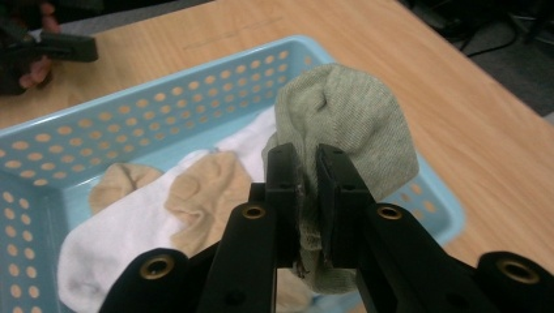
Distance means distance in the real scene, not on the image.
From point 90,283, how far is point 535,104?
5.431 ft

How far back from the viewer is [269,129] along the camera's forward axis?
0.289 metres

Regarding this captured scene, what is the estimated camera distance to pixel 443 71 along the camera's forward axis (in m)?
0.380

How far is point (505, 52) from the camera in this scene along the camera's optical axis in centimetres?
139.9

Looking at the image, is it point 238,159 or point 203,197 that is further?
point 238,159

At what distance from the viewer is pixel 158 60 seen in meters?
0.356

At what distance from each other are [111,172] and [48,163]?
4.7 cm

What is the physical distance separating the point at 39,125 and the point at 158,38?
0.719 ft

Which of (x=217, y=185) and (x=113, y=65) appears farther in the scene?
(x=113, y=65)

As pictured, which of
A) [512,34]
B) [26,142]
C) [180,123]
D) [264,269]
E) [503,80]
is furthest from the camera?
[512,34]

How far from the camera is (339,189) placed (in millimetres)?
74

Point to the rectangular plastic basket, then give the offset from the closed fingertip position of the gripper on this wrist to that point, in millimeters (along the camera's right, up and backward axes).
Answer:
(162,91), offset (-104, 60, -124)

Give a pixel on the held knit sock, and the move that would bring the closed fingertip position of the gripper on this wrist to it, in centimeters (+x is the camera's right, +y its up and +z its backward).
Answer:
(353,124), offset (1.8, 1.8, 1.4)

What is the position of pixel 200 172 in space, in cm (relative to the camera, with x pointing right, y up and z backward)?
(-6.8, -1.5, -25.3)

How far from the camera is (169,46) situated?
1.215 ft

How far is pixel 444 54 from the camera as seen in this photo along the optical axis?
397 mm

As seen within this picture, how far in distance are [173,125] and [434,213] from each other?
23.3cm

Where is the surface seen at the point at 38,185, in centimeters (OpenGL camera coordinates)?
(-20.6, -2.6, -24.3)

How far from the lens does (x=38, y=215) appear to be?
0.789 ft
